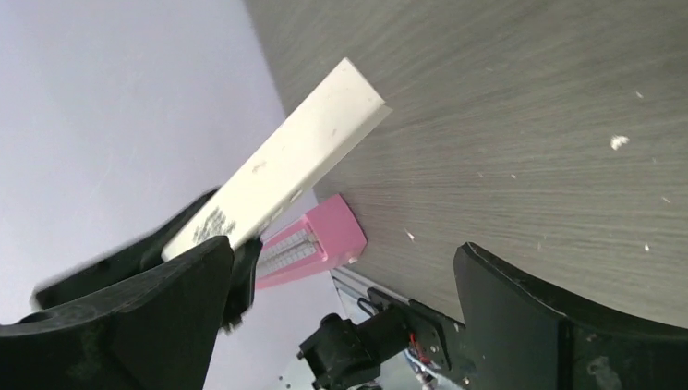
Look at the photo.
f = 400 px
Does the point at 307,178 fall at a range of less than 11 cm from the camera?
No.
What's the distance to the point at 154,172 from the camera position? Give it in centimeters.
Close to 73.2 cm.
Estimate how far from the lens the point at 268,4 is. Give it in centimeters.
About 61.0 cm.
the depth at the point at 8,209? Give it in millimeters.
About 655 mm.
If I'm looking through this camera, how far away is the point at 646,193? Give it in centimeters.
About 20.9 cm.
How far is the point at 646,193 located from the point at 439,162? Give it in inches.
Estimated: 7.0 in.
